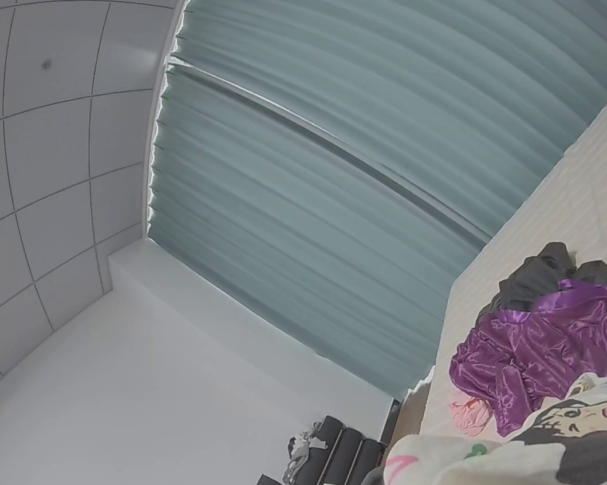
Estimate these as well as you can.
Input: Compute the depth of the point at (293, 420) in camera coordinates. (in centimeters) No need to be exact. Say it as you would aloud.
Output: two hundred twenty centimetres
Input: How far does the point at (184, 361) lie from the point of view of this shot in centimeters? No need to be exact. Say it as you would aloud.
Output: two hundred thirty-eight centimetres
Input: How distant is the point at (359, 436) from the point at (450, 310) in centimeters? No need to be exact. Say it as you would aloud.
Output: one hundred forty-one centimetres
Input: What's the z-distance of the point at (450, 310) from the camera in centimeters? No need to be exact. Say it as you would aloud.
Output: one hundred eighteen centimetres
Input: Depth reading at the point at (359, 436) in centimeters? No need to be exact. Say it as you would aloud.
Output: one hundred ninety-one centimetres
